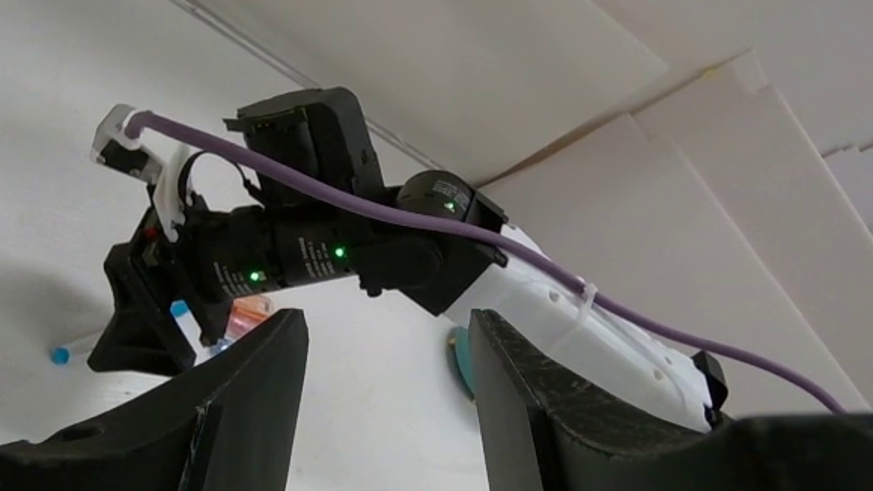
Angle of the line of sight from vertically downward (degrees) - 64°
